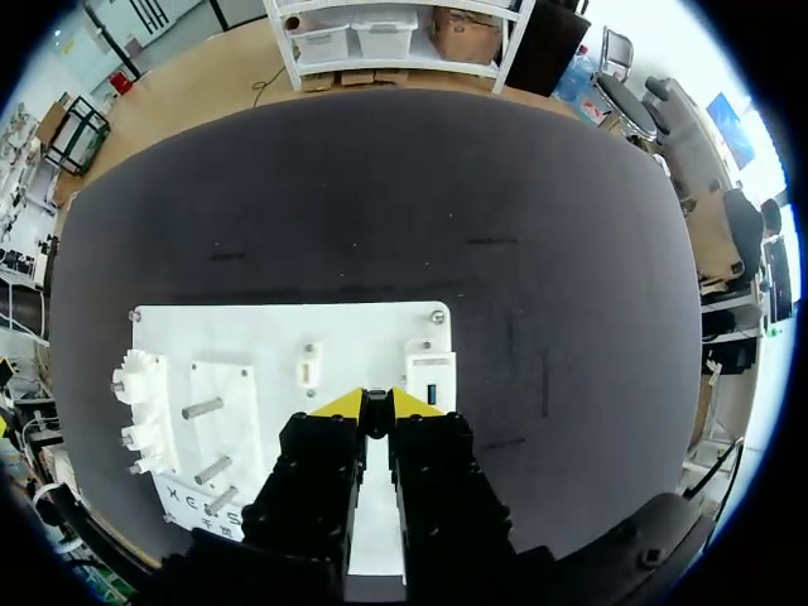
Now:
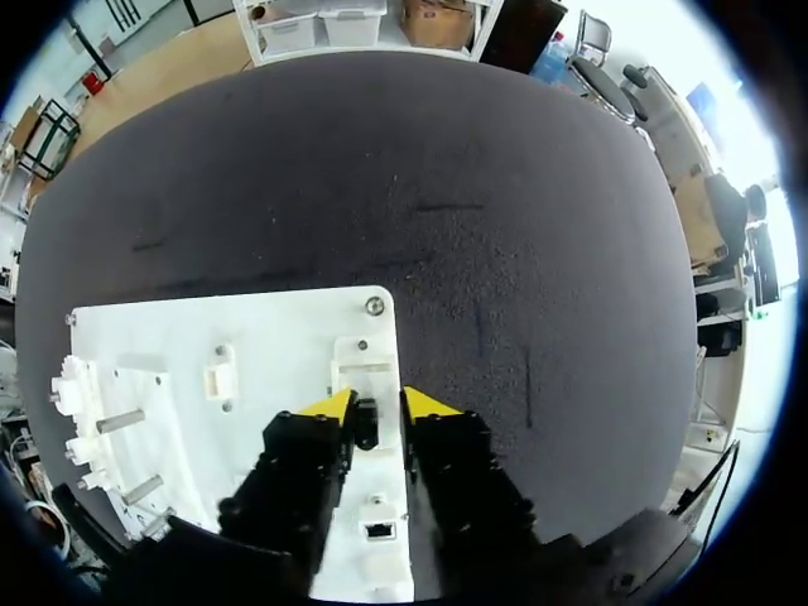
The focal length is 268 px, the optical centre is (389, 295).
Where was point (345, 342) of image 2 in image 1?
[413, 343]
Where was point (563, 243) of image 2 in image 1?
[580, 269]
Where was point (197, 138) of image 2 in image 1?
[268, 161]
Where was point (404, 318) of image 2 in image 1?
[455, 327]
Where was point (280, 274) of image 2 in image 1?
[359, 289]
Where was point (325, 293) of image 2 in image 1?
[397, 306]
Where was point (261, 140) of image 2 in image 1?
[334, 172]
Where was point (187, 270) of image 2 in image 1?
[271, 280]
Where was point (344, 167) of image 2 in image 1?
[408, 203]
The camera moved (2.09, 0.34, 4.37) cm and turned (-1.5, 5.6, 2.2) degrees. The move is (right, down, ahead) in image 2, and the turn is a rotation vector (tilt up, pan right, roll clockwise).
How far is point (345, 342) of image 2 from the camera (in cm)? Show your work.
Same point in image 1: (413, 343)
Lens distortion: small
With the camera's turn undone = (413, 343) rotated by (1.5, -5.6, -2.2) degrees = (388, 335)
Shift in x = 388 - 345 = 43 px
Pixels from centre = 388 - 389 = -1 px
Depth = (focal length · move right - pixels from centre · move ahead) / shift = (268 · 2.09 - (-1) · 4.37) / 43 = (560.12 - (-4.37)) / 43 = 564.49 / 43 = 13.1 cm
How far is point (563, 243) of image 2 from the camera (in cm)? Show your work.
Same point in image 1: (580, 269)
Lens distortion: too large to triangulate
Depth ≈ 15.9 cm
